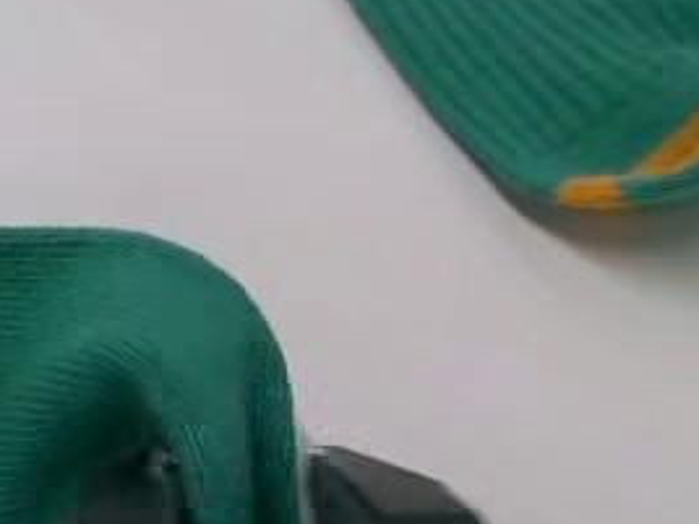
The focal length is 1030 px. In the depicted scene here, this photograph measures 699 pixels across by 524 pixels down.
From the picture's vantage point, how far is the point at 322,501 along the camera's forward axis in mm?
82

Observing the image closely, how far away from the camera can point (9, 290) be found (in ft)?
0.345

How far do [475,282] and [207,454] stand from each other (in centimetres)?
5.9

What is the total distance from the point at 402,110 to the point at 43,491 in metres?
0.081

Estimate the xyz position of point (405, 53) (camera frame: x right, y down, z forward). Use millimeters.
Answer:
(8, -31, 160)

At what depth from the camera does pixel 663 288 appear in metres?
0.138

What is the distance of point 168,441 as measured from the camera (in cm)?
8.7

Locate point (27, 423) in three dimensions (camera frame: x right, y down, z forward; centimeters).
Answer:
(-3.2, 1.6, 9.8)

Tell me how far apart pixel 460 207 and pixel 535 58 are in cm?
2.8

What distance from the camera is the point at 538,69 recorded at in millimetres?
154

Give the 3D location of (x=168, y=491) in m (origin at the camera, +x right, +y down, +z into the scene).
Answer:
(-0.014, 0.018, 0.077)

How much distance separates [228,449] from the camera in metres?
0.085

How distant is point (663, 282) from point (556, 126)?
0.026 m

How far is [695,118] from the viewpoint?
0.474ft

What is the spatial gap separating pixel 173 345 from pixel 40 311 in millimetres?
19

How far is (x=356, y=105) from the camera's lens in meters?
0.153

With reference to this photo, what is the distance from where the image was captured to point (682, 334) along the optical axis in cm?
13.4
